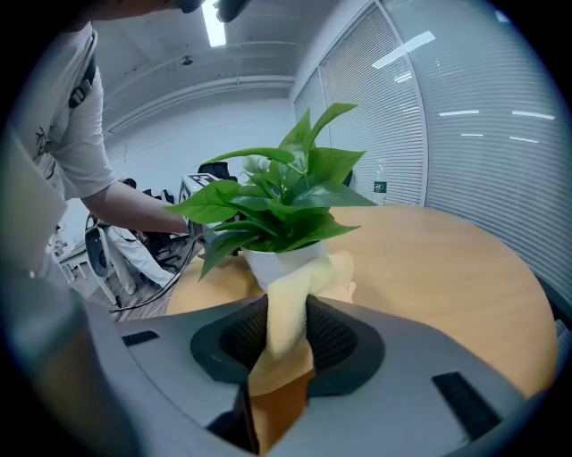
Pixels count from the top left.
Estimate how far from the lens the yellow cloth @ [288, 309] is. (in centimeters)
9.5cm
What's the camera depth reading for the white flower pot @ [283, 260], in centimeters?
13.1cm
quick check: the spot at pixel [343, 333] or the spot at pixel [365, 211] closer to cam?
The spot at pixel [343, 333]
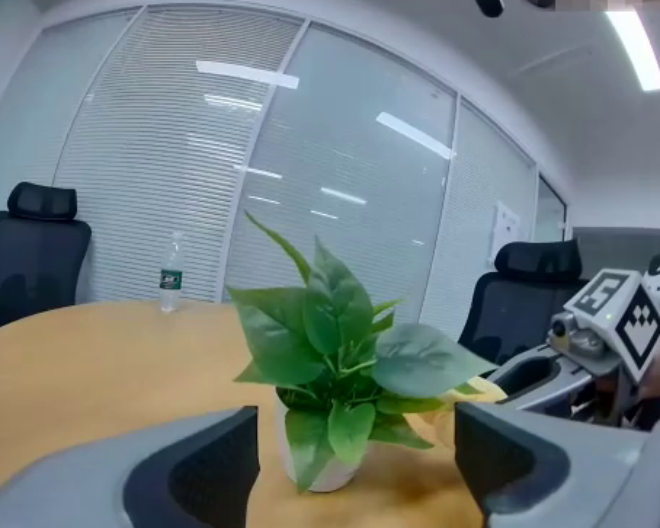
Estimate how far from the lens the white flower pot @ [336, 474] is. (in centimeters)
13.6cm
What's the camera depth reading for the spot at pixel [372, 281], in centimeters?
116.6cm
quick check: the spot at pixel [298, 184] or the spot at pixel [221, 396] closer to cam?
The spot at pixel [221, 396]
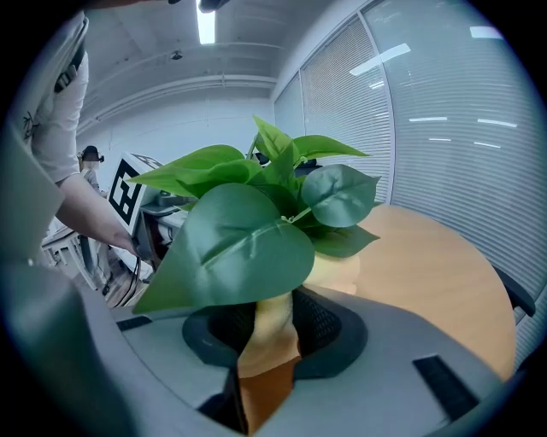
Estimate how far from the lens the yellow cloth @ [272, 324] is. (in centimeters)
8.8cm
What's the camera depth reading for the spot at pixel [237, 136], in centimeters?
232.2cm
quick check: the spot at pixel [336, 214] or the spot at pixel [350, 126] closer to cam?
The spot at pixel [336, 214]
